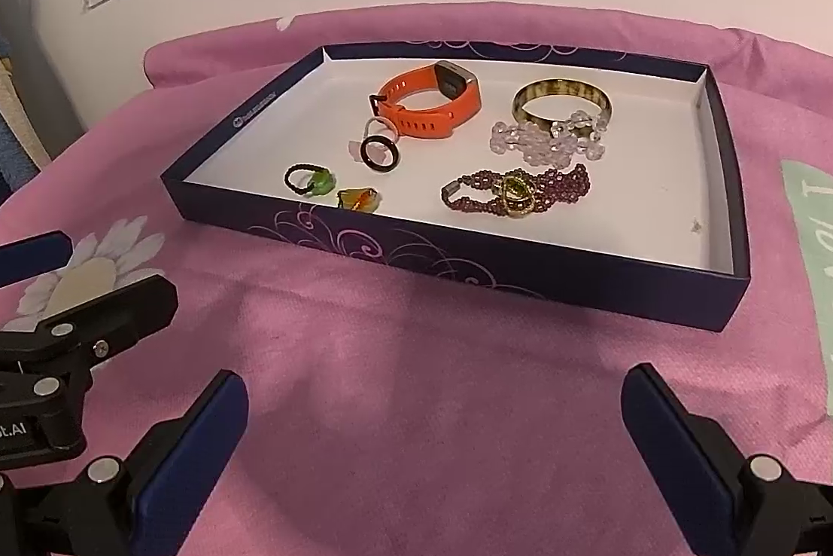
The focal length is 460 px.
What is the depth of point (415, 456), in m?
0.14
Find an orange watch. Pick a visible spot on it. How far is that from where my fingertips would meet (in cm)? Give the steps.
Where the fingertips would meet: at (436, 372), depth ≈ 12.9 cm
Orange watch: at (448, 78), depth ≈ 28.9 cm
Ahead = object depth - fingertip depth = 28.9 - 12.9 = 16.0 cm
Right of the fingertips ≈ 0.9 cm
Down from the fingertips ≈ -14.5 cm
Total distance = √(ahead² + right² + down²) = √(16.0² + 0.9² + (-14.5)²) = 21.6 cm
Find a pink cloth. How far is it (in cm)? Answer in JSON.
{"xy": [436, 514], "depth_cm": 12.3}
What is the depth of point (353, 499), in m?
0.13
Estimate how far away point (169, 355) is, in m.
0.18
